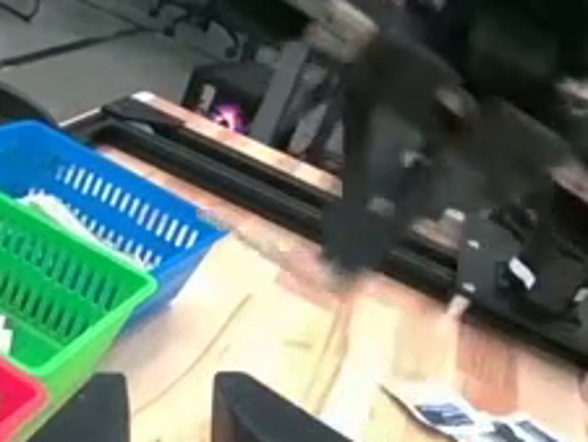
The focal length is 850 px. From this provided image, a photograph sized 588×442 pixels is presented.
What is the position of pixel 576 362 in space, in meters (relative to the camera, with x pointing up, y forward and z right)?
(-0.105, 0.680, 0.202)

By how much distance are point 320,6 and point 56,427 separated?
23.9cm

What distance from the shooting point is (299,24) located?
31.2 centimetres

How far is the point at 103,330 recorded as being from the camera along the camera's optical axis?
0.35 metres

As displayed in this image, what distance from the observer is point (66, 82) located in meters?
3.63

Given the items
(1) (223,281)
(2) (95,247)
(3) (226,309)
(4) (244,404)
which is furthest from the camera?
(1) (223,281)

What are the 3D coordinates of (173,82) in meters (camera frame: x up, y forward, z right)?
(0.693, 4.264, -0.608)

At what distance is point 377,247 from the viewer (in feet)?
0.93

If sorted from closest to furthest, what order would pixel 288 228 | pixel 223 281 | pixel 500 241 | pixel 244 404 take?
pixel 244 404
pixel 223 281
pixel 288 228
pixel 500 241

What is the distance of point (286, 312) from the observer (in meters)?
0.57

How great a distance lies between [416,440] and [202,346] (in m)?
0.13

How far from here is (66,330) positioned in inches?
16.41

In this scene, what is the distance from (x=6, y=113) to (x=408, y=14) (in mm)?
389

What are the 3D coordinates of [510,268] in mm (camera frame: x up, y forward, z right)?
(-38, 713, 163)

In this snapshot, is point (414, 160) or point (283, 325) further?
point (283, 325)

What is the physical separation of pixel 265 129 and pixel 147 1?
11.668ft

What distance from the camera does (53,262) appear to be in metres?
0.41

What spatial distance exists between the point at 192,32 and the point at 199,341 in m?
4.89

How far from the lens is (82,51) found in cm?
414.3

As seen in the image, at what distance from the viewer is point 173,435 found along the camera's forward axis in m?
0.40

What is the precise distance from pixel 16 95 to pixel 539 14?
41.6cm

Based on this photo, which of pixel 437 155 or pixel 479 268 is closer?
pixel 437 155

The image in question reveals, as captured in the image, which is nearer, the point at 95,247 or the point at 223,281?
the point at 95,247
